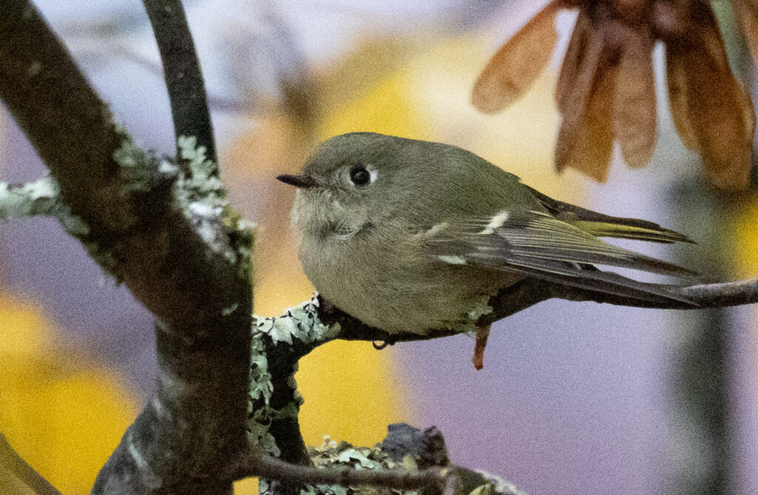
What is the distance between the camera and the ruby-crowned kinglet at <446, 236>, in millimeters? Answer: 185 millimeters
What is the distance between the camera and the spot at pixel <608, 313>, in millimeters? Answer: 212 millimeters
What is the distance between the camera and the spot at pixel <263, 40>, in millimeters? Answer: 209 millimeters
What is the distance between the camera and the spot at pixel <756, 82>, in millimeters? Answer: 207 millimeters
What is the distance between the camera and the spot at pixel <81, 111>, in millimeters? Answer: 127 millimeters
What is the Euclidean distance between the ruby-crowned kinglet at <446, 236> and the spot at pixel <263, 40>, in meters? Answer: 0.07 meters
